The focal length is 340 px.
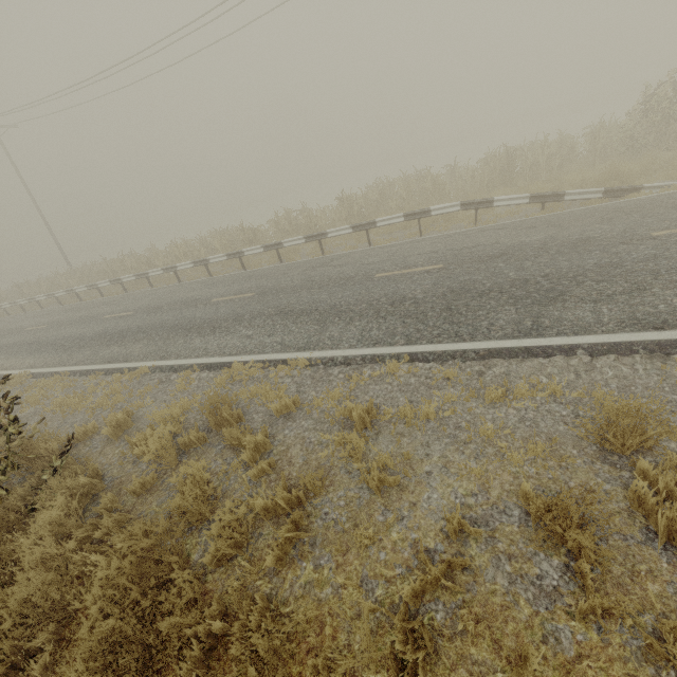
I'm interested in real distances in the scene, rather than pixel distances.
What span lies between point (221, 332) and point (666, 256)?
936 cm

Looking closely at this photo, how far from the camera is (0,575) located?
159 inches

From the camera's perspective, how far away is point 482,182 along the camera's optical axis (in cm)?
1574

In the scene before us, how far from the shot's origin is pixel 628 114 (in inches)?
555

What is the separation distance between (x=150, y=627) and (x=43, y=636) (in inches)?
50.1

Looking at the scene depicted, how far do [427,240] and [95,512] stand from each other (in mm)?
10666

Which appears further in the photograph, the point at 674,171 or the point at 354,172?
the point at 354,172

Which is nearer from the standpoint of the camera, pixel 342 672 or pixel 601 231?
pixel 342 672

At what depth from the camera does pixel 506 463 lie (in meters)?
3.63

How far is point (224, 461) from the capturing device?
191 inches

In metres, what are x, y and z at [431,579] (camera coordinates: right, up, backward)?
(0.75, -1.95, -2.74)

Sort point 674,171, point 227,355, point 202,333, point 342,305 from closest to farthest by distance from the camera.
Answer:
point 227,355 → point 342,305 → point 202,333 → point 674,171

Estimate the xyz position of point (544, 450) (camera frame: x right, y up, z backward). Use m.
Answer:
(2.22, -1.20, -3.65)

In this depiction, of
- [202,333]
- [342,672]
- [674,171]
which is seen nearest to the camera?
[342,672]

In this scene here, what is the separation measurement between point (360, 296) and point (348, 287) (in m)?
0.91

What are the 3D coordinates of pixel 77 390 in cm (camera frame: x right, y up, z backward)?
(-663, -133, -860)

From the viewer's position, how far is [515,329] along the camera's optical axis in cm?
543

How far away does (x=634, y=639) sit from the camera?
7.54 feet

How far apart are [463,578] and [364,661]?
39.7 inches

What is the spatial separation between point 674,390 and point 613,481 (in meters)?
1.61

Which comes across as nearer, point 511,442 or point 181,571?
point 181,571
